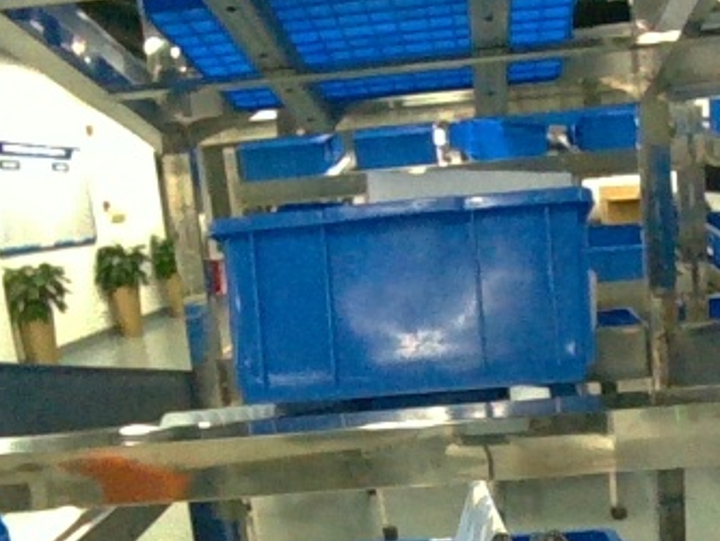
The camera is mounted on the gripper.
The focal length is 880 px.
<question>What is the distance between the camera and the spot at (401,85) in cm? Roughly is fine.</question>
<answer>Approx. 112 cm.</answer>
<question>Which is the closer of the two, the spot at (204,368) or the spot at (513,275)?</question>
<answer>The spot at (513,275).</answer>
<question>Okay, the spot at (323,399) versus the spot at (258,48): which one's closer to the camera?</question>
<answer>The spot at (323,399).</answer>
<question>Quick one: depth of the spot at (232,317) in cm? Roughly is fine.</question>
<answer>Approx. 84 cm.</answer>
